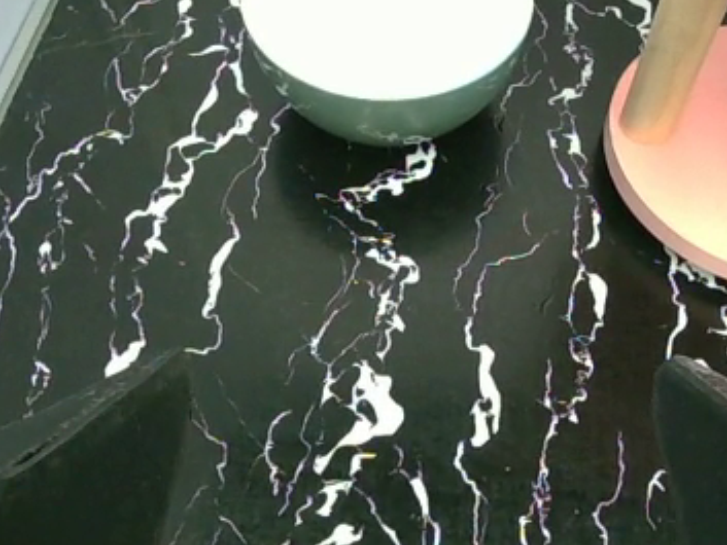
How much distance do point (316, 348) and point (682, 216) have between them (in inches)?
7.83

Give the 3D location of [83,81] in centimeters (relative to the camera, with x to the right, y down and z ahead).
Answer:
(-16.9, -11.6, 50.0)

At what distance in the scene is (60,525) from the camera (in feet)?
0.329

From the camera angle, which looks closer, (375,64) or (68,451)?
(68,451)

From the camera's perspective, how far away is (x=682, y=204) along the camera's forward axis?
15.97 inches

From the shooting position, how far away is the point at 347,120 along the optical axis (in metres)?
0.412

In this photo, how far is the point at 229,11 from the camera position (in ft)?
1.733

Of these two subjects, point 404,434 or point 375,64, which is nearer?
point 404,434

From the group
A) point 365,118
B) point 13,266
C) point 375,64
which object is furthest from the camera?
point 375,64

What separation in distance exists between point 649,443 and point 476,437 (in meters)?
0.082

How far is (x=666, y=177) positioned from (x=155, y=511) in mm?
352

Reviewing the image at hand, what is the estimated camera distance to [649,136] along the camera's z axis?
419mm

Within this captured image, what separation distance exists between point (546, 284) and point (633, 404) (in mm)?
76

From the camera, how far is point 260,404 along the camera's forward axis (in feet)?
1.274

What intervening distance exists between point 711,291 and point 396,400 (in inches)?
6.94

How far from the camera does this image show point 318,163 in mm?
462

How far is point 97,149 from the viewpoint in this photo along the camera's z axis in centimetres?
47.2

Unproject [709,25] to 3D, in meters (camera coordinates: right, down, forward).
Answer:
(0.159, -0.113, 0.354)

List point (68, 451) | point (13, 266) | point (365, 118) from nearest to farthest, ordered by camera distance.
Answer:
point (68, 451), point (365, 118), point (13, 266)

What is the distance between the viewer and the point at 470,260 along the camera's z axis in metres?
0.425

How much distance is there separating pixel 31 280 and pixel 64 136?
9.6 centimetres

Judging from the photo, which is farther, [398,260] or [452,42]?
[452,42]

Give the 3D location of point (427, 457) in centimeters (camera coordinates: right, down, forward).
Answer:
(3.0, 8.6, 37.1)
